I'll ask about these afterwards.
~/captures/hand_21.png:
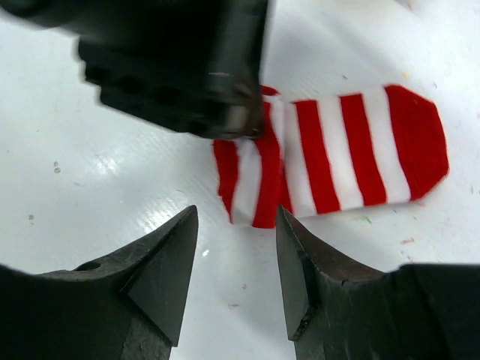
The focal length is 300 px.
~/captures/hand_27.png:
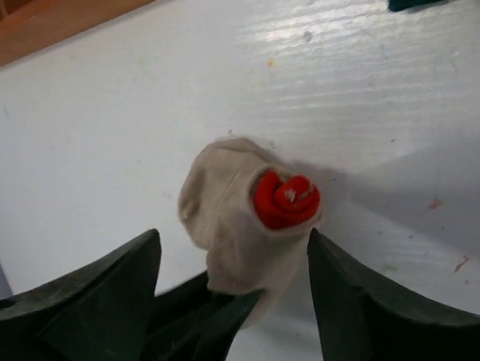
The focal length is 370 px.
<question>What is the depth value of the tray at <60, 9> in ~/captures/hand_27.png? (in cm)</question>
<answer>18.7 cm</answer>
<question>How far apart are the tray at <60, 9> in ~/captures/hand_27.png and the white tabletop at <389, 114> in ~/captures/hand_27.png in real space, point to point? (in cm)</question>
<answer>16.4 cm</answer>
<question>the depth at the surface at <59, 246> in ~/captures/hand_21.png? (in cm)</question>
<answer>21.2 cm</answer>
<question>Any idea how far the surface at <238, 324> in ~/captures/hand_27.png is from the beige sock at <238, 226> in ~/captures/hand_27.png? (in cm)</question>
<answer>5.4 cm</answer>
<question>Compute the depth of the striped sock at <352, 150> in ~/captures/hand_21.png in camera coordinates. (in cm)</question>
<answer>20.4 cm</answer>
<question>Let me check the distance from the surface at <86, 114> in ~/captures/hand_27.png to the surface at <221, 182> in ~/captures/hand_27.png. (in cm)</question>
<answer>14.6 cm</answer>
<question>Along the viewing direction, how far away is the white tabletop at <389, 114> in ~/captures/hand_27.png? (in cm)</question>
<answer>14.6 cm</answer>
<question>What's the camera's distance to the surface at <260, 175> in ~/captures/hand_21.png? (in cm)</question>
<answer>19.3 cm</answer>
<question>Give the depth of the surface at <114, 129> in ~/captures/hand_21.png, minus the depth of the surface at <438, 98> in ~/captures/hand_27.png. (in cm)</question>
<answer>8.7 cm</answer>
